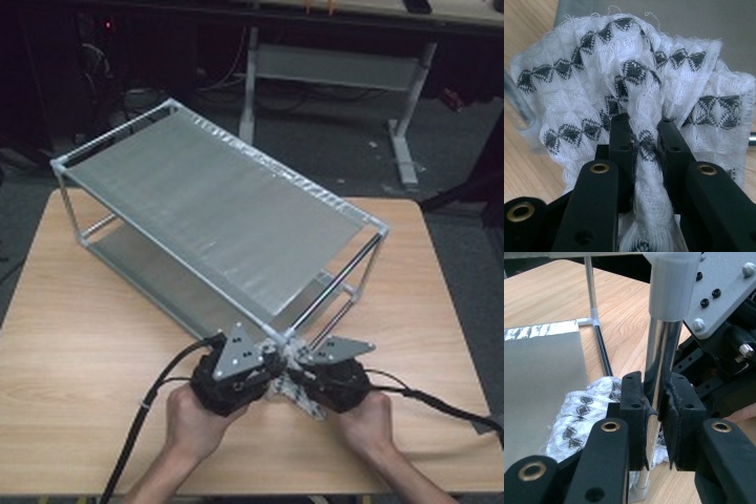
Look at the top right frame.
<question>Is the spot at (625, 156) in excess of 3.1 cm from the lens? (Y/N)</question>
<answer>Y</answer>
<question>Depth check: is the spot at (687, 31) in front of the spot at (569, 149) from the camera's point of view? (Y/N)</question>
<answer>N</answer>
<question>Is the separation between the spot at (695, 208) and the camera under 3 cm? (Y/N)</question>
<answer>N</answer>
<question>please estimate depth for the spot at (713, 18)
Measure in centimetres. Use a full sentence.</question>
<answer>The camera is separated from the spot at (713, 18) by 17.7 cm.</answer>
